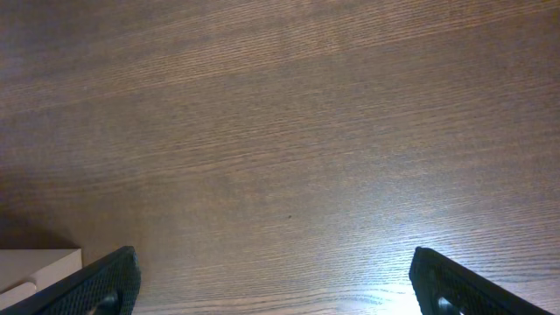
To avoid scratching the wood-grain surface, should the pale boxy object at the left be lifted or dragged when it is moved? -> Lifted
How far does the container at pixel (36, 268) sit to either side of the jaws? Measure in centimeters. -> left by 22.7 centimeters
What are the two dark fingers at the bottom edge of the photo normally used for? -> They are used to grasp and hold objects.
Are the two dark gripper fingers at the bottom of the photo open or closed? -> Open, spread apart
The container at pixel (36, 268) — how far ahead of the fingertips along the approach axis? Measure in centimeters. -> 12.3 centimeters
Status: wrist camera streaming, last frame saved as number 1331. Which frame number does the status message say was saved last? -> Frame 1331
